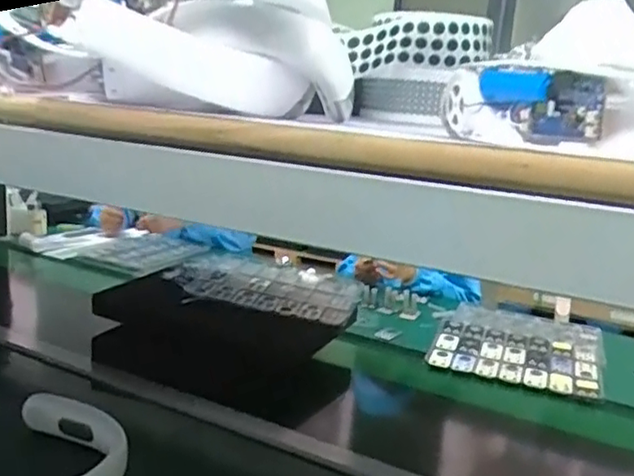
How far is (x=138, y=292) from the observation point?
1.243 meters

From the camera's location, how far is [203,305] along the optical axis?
1.210 m

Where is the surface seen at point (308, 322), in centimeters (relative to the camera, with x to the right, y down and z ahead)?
(-1.8, 16.9, 123.5)

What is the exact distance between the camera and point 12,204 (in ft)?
5.889

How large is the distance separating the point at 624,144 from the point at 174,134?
0.257 metres

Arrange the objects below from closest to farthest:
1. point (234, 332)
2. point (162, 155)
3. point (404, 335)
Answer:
point (162, 155) < point (234, 332) < point (404, 335)

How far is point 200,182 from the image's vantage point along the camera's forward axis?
16.52 inches

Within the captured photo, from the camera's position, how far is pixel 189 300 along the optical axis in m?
1.214

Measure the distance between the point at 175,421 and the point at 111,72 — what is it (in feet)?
2.813

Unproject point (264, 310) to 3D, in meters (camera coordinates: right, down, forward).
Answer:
(-0.102, 0.142, 1.207)

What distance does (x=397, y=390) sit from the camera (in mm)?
1787

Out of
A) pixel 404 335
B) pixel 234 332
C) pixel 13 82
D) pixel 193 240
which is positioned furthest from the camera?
pixel 193 240

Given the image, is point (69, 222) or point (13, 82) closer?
point (13, 82)

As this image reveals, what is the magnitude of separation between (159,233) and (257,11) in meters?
1.313

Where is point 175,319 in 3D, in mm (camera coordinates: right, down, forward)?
(-287, 166, 1249)

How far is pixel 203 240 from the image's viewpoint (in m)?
1.831

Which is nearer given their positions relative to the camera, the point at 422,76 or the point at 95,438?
the point at 95,438

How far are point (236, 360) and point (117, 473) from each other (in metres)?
0.591

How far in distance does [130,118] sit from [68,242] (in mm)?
1606

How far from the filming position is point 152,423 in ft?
3.969

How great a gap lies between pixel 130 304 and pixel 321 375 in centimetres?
45.2

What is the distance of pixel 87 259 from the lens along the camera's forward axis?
1.712 metres

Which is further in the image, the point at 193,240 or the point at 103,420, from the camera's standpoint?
the point at 193,240
